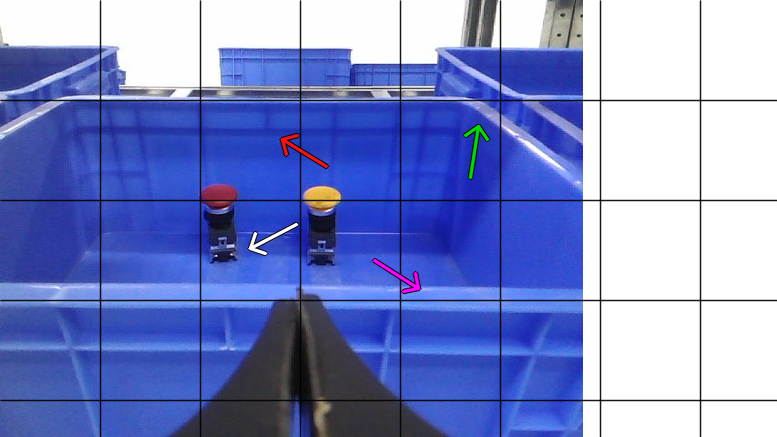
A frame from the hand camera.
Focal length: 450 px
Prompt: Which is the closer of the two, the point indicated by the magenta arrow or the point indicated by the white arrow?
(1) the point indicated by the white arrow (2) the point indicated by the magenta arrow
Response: 2

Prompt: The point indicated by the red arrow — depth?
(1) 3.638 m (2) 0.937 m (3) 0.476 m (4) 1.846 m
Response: 3

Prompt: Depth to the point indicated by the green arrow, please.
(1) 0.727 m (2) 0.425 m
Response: 2

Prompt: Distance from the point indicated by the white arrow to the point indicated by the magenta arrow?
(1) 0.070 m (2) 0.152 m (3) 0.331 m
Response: 3

